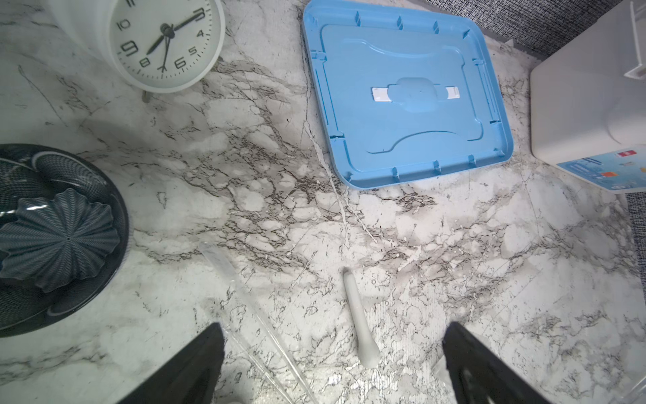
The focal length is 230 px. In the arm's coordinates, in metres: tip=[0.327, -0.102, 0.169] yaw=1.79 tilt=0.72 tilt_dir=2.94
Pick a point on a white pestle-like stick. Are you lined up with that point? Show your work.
White pestle-like stick: at (368, 349)
Where the gripper would land if lowered straight down: (279, 285)
Error right in the image: about 0.096 m
Error up in the image: about -0.066 m
Image right, in the arm's axes = (cos(yaw), sin(yaw)) = (cos(1.79), sin(1.79)) = (-0.217, 0.976)
Image up, in the arm's axes = (-sin(yaw), cos(yaw)) = (-0.976, -0.217)
Move = error right * image right + error up * image up = 0.096 * (-0.217, 0.976) + (-0.066) * (-0.976, -0.217) = (0.044, 0.108) m
Target = tip + move = (0.327, -0.102) + (0.044, 0.108) = (0.371, 0.006) m
Distance to move = sqrt(0.044^2 + 0.108^2) = 0.117 m
Lined up (within 0.02 m)? 0.117 >= 0.02, so no
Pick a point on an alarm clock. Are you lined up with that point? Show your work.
Alarm clock: at (158, 39)
Where the gripper would land if lowered straight down: (279, 285)
Error right in the image: about -0.113 m
Error up in the image: about 0.196 m
Image right, in the arm's axes = (cos(yaw), sin(yaw)) = (cos(1.79), sin(1.79)) = (-0.217, 0.976)
Image up, in the arm's axes = (-sin(yaw), cos(yaw)) = (-0.976, -0.217)
Move = error right * image right + error up * image up = -0.113 * (-0.217, 0.976) + 0.196 * (-0.976, -0.217) = (-0.167, -0.153) m
Target = tip + move = (0.327, -0.102) + (-0.167, -0.153) = (0.160, -0.255) m
Distance to move = sqrt((-0.167)^2 + (-0.153)^2) = 0.226 m
Lined up (within 0.02 m)? 0.226 >= 0.02, so no
